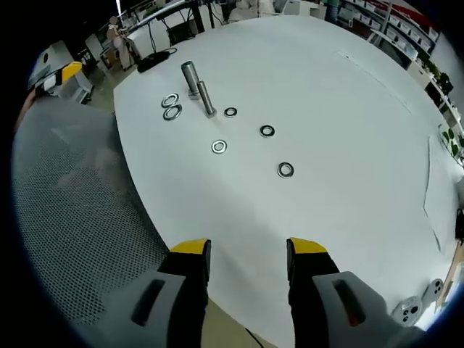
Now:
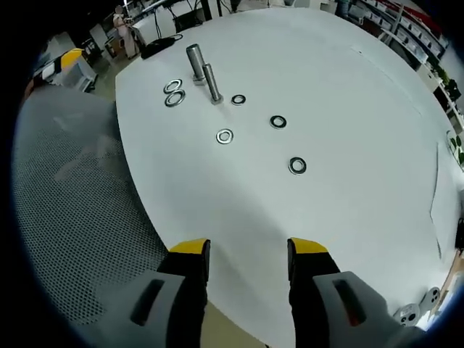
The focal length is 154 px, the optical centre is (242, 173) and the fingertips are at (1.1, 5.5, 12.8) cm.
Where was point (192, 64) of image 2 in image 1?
[187, 80]
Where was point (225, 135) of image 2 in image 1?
[220, 145]
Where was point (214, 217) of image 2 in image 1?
[213, 219]
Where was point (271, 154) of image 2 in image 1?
[261, 161]
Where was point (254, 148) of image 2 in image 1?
[246, 156]
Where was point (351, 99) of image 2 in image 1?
[337, 104]
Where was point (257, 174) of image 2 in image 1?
[249, 179]
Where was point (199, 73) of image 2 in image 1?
[193, 88]
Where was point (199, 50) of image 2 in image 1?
[193, 67]
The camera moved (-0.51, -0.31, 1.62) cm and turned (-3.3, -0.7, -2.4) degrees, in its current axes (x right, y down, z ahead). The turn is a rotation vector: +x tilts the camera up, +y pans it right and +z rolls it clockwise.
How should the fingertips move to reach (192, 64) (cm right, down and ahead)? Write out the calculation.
In image 1: (187, 80)
Lens distortion: too large to triangulate
Estimated depth ≈ 16.9 cm
Right of the camera ≈ -7.1 cm
Down from the camera ≈ -15.4 cm
From the fingertips = (right, down, depth) - fingertips = (-7.1, -15.4, 16.9) - (1.1, 5.5, 12.8) = (-8.2, -20.9, 4.1) cm
Between the fingers? no
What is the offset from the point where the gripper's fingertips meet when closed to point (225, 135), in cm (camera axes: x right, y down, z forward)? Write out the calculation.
In image 1: (220, 145)
Lens distortion: small
Corrected for the turn = (220, 145) rotated by (3.3, 0.7, 2.4) degrees = (223, 135)
Shift in x = 223 - 225 = -2 px, too small to triangulate
Estimated depth ≈ 17.2 cm
Right of the camera ≈ -1.9 cm
Down from the camera ≈ -4.4 cm
From the fingertips = (right, down, depth) - fingertips = (-1.9, -4.4, 17.2) - (1.1, 5.5, 12.8) = (-3.0, -9.9, 4.4) cm
Between the fingers? no
